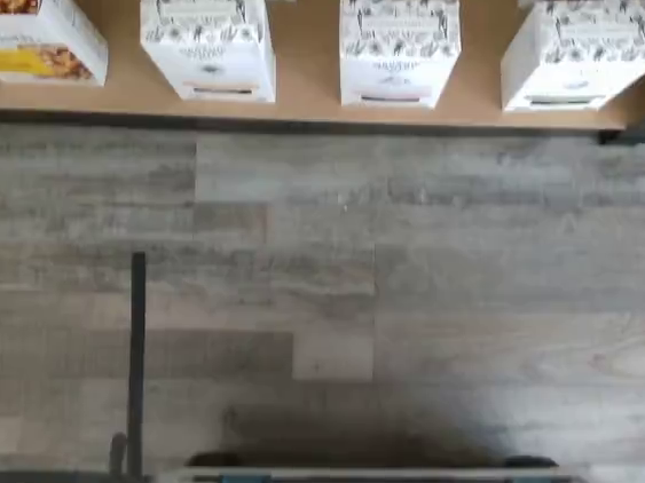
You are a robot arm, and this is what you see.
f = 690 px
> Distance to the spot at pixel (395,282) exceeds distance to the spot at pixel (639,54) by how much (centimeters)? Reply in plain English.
Around 23.2 cm, I think.
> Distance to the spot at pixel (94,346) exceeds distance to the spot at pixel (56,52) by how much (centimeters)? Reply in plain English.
Around 14.9 cm, I think.
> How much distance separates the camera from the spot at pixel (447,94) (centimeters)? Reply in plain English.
Maybe 87.4 cm.
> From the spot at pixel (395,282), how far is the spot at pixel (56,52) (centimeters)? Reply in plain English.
I get 49.1 cm.
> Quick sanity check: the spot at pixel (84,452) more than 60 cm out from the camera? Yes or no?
Yes.
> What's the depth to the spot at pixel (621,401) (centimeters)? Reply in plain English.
89.2 cm from the camera.
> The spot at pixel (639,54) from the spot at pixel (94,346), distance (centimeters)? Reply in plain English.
My estimate is 73.6 cm.
